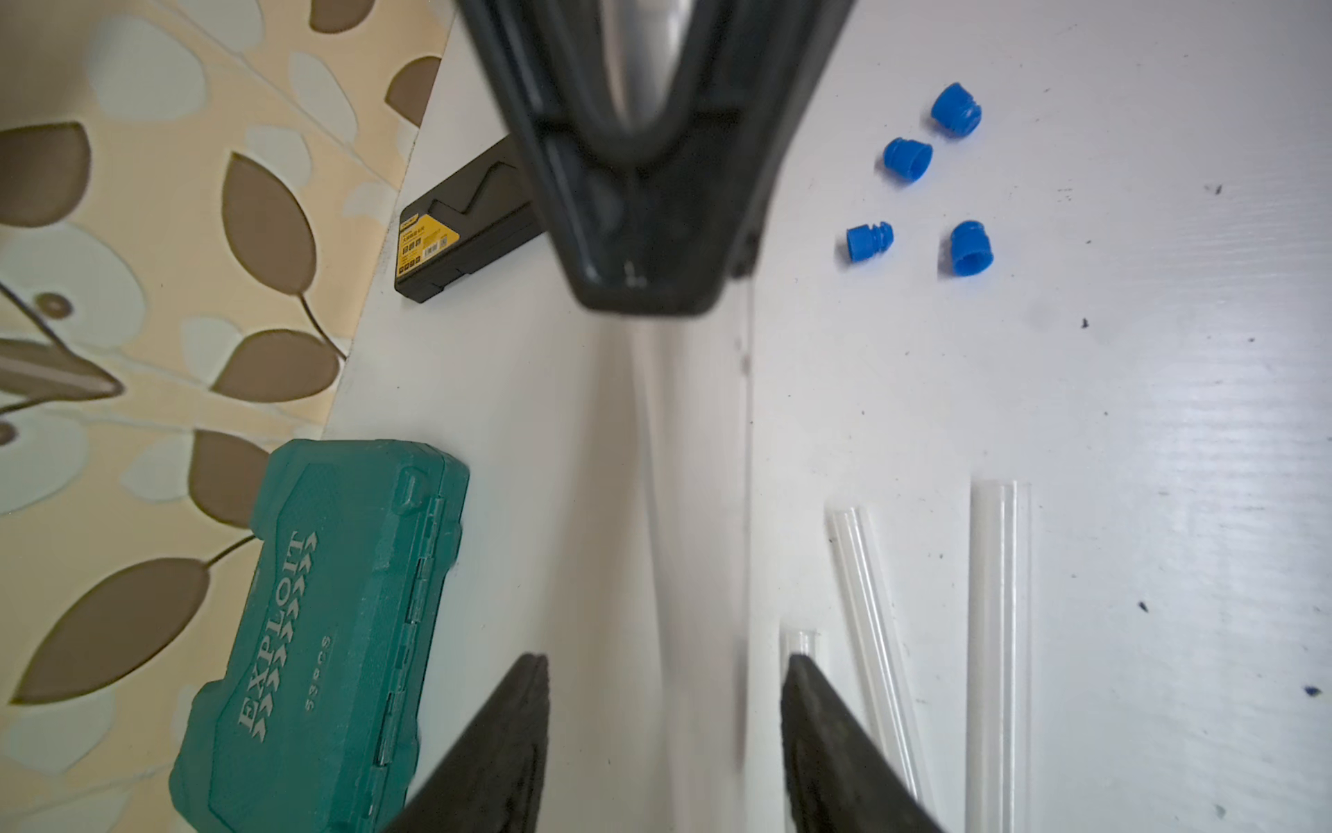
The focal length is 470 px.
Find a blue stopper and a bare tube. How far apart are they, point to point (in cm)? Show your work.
Blue stopper: pixel (968, 244), depth: about 20.9 cm
Bare tube: pixel (1001, 498), depth: about 19.0 cm
Offset in the image plane: about 10.4 cm
Depth offset = 20.9 - 19.0 = 1.9 cm
Total distance = sqrt(offset in the image plane^2 + depth offset^2) = sqrt(10.4^2 + 1.9^2) = 10.6 cm
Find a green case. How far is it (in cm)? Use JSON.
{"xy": [298, 750], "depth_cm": 26.5}
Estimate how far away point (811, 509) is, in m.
0.223
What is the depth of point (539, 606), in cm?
28.0
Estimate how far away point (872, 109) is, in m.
0.264
